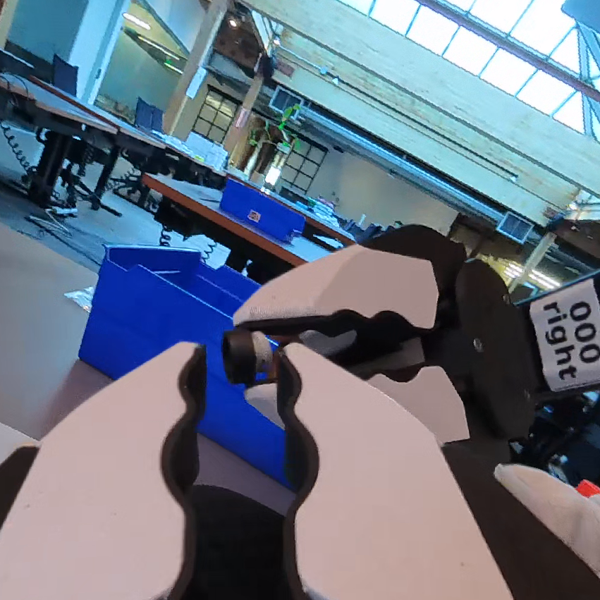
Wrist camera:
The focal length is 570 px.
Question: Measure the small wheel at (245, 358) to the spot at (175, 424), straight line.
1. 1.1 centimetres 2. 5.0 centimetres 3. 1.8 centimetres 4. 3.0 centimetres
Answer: 2

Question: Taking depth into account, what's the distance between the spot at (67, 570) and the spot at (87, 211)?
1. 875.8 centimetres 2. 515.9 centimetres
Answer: 2

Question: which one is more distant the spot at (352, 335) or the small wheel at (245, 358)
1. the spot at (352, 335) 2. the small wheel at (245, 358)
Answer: 1

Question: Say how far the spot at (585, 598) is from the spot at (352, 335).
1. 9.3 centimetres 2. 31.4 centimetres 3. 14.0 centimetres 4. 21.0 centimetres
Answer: 3

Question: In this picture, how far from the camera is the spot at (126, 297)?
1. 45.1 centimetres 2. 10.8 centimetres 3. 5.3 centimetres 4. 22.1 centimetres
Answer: 1

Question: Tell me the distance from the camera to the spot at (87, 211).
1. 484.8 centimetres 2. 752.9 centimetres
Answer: 1

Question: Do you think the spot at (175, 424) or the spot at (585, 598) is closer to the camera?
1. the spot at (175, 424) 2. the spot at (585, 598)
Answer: 2

